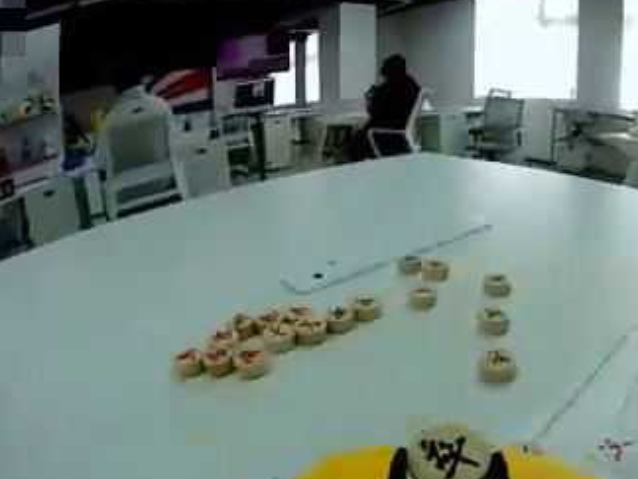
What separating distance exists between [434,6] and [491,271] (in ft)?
21.747

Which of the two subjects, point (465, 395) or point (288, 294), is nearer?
point (465, 395)

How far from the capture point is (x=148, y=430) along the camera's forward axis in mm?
250

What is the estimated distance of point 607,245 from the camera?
0.433 m

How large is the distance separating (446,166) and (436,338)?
0.759 m

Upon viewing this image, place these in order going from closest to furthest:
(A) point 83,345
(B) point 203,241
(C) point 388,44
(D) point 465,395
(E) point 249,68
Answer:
(D) point 465,395 → (A) point 83,345 → (B) point 203,241 → (E) point 249,68 → (C) point 388,44

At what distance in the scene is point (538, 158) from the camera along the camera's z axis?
4.487 m

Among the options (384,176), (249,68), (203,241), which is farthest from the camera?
(249,68)

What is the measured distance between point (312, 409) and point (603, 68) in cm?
519.1

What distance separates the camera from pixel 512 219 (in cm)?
56.7

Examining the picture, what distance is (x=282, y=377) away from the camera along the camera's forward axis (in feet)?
0.959

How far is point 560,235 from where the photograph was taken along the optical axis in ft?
1.593

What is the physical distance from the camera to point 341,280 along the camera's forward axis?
43.6 cm

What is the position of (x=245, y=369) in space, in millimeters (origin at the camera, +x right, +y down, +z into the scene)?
(-57, 92, 293)

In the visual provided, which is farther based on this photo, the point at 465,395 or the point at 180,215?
the point at 180,215

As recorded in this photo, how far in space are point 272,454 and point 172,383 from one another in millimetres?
118

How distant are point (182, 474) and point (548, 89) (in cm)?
550.1

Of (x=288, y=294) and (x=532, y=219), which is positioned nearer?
(x=288, y=294)

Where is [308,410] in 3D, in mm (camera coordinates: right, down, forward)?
(-11, 110, 255)

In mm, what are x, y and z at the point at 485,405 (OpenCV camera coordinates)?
(100, 105, 231)

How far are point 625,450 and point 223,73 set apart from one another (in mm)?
3362

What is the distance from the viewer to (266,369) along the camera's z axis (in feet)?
0.989

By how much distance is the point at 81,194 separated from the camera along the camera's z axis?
273.5cm
